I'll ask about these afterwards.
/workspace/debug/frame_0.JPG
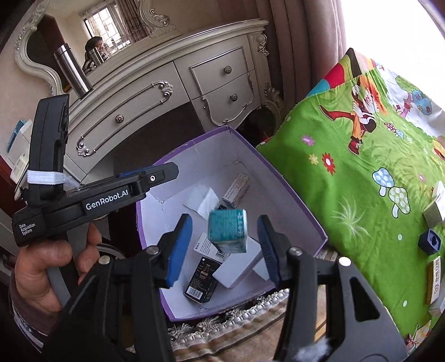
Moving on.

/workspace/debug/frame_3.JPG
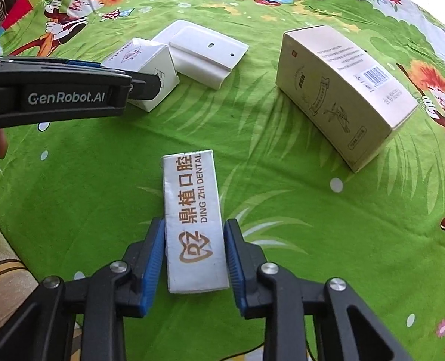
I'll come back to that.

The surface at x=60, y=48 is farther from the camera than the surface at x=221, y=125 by 7.5 centimeters.
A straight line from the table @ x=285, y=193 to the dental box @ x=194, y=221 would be 6.0 centimeters long.
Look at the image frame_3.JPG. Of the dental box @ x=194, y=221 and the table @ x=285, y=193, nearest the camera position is the dental box.
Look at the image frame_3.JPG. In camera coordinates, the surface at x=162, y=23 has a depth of 23.1 centimeters.
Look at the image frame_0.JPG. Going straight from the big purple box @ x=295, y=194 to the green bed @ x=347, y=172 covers 10.3 centimeters.
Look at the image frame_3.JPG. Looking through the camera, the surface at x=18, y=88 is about 4.5 centimeters away.
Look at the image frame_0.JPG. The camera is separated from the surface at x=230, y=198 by 34.5 centimeters.
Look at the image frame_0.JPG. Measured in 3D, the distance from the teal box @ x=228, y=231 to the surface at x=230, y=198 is 23.0 centimeters.
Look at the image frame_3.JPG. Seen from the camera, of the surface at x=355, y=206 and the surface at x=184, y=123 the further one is the surface at x=184, y=123.
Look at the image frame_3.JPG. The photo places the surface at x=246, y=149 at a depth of 15.2 centimeters.
